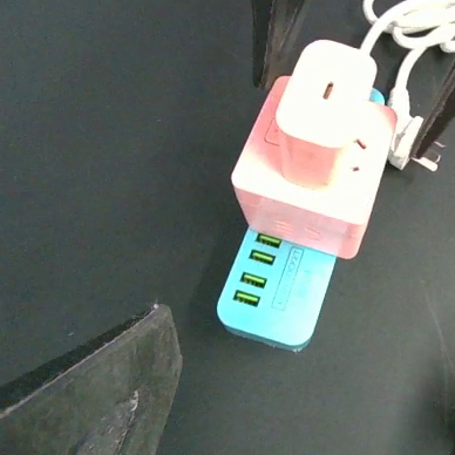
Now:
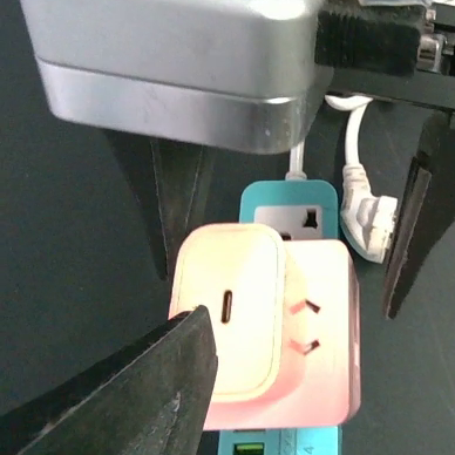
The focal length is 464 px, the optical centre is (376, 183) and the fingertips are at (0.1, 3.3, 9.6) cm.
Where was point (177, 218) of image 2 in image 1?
[277, 39]
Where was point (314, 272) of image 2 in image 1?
[368, 124]
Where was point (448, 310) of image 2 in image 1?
[445, 223]
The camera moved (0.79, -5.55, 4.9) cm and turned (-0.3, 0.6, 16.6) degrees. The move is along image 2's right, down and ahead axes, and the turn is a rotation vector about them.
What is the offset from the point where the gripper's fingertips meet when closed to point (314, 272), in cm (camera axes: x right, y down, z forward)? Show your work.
Same point in image 1: (368, 124)
Lens distortion: small
Without the rotation = (368, 124) rotated by (0.3, -0.6, -16.6) degrees = (346, 127)
Disparity in y = 127 - 272 = -145 px
Pixels from centre = 127 - 183 = -56 px
Depth = (focal length * move down - pixels from centre * move ahead) / disparity = (464 * (-5.55) - (-56) * 4.9) / (-145) = (-2575.2 - (-274.4)) / (-145) = -2300.8 / (-145) = 15.9 cm
Right of the camera = (x - centre x) * depth / focal length = (314 - 376) * 15.9 / 464 = -2.1 cm
Down from the camera = (y - centre y) * depth / focal length = (272 - 183) * 15.9 / 464 = 3.0 cm
From the fingertips = (right, down, depth) - fingertips = (-2.1, 3.0, 15.9) - (0.1, 3.3, 9.6) = (-2.2, -0.3, 6.3) cm
Would the fingertips close on that exact spot? no
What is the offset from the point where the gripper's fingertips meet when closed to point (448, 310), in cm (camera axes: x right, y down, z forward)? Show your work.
Same point in image 1: (445, 223)
Lens distortion: small
Without the rotation = (445, 223) rotated by (0.3, -0.6, -16.6) degrees = (448, 200)
Disparity in y = 200 - 310 = -110 px
Pixels from centre = 200 - 183 = 17 px
Depth = (focal length * move down - pixels from centre * move ahead) / disparity = (464 * (-5.55) - 17 * 4.9) / (-110) = (-2575.2 - 83.3) / (-110) = -2658.5 / (-110) = 24.2 cm
Right of the camera = (x - centre x) * depth / focal length = (448 - 376) * 24.2 / 464 = 3.8 cm
Down from the camera = (y - centre y) * depth / focal length = (310 - 183) * 24.2 / 464 = 6.6 cm
From the fingertips = (right, down, depth) - fingertips = (3.8, 6.6, 24.2) - (0.1, 3.3, 9.6) = (3.7, 3.3, 14.6) cm
Would the fingertips close on that exact spot? no
